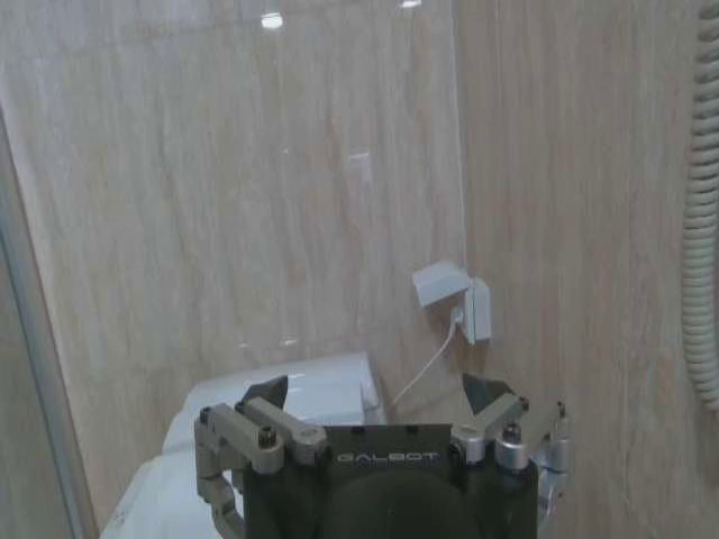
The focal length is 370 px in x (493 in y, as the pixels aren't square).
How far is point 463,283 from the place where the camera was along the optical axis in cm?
79.2

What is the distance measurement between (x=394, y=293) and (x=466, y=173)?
28.2cm

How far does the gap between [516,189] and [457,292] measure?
233mm

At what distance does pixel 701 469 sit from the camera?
317mm

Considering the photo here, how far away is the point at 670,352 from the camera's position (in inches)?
13.30

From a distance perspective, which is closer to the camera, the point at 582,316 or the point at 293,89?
the point at 582,316

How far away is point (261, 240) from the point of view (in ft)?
2.987

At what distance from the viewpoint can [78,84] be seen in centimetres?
86.7

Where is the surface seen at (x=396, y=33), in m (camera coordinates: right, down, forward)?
(0.083, -0.420, 0.860)

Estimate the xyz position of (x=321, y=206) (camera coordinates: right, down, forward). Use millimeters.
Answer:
(-97, -120, 904)

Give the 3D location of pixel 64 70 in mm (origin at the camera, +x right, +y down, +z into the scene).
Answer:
(-702, -355, 865)

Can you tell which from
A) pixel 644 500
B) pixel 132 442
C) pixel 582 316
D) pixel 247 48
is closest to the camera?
pixel 644 500

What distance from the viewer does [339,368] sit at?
2.614ft

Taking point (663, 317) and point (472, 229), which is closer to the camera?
point (663, 317)

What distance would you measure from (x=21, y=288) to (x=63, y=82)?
0.387m

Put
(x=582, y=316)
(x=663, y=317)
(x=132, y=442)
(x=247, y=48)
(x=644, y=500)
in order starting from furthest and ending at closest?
1. (x=132, y=442)
2. (x=247, y=48)
3. (x=582, y=316)
4. (x=644, y=500)
5. (x=663, y=317)

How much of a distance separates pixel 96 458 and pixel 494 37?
1.226 m

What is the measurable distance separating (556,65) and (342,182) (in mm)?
520

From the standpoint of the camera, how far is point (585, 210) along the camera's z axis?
444 millimetres

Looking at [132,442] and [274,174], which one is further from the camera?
[132,442]

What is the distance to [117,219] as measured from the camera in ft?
2.939

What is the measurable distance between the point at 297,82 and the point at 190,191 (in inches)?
12.86

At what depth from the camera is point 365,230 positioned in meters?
0.916
